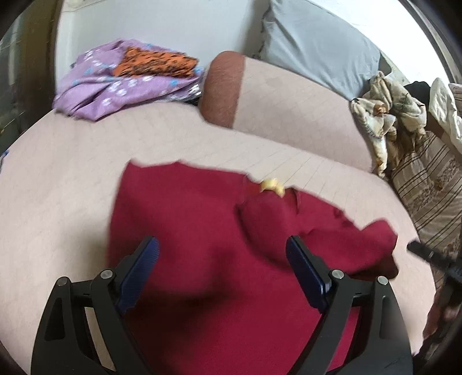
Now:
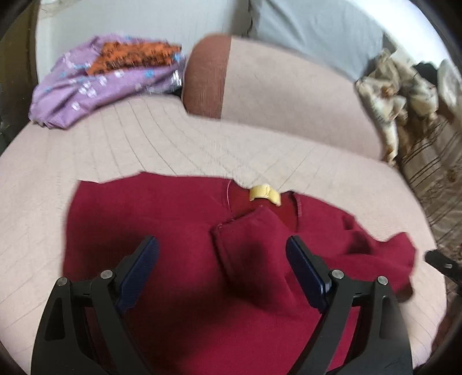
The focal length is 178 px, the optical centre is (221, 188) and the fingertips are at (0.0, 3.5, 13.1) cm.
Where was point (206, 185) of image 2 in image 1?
[225, 178]
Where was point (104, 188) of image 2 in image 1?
[146, 171]
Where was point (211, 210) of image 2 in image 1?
[228, 199]
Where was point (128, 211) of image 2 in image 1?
[163, 195]
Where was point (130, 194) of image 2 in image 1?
[166, 180]
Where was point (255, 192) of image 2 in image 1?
[264, 185]
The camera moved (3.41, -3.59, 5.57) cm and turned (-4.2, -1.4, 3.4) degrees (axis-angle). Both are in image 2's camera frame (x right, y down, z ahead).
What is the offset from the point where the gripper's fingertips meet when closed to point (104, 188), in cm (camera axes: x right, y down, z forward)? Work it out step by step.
In image 1: (146, 171)
Lens distortion: too large to triangulate
Depth ≈ 16.0 cm
Right of the camera ≈ -12.4 cm
Down from the camera ≈ 0.0 cm
From the fingertips = (right, down, depth) - fingertips = (-12.4, 0.0, 16.0) - (0.0, 3.5, 13.1) = (-12.4, -3.5, 2.9) cm
Between the fingers? no
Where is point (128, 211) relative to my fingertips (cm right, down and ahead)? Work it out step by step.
In image 1: (163, 195)
Lens distortion: too large to triangulate
Depth ≈ 15.7 cm
Right of the camera ≈ -9.2 cm
Down from the camera ≈ 2.2 cm
From the fingertips = (right, down, depth) - fingertips = (-9.2, 2.2, 15.7) - (0.0, 3.5, 13.1) = (-9.2, -1.3, 2.6) cm
Between the fingers? no
